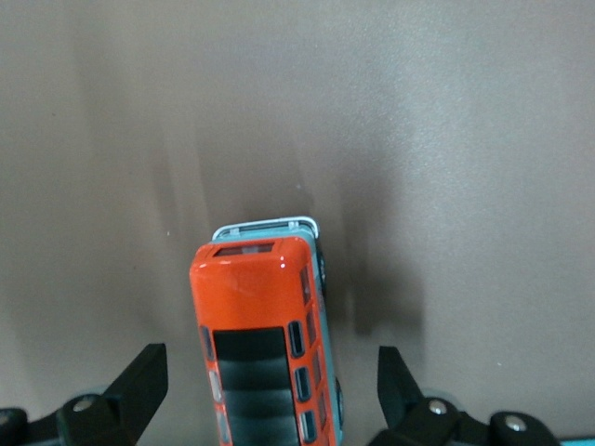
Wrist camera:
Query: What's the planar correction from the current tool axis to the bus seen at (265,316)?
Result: left: 2 mm, up: 32 mm
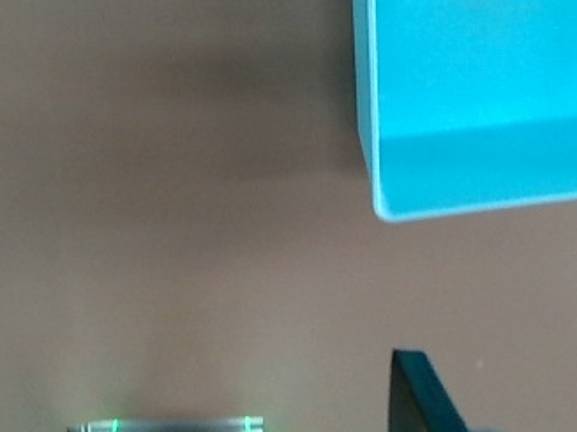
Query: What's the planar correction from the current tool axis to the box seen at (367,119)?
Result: right: 98 mm, up: 26 mm
